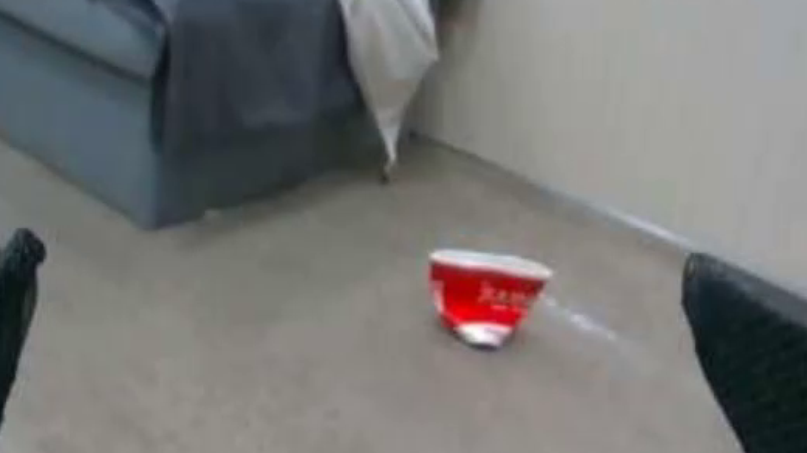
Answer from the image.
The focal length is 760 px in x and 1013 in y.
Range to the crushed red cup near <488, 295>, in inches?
37.5 in

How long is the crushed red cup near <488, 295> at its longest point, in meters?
0.127 m

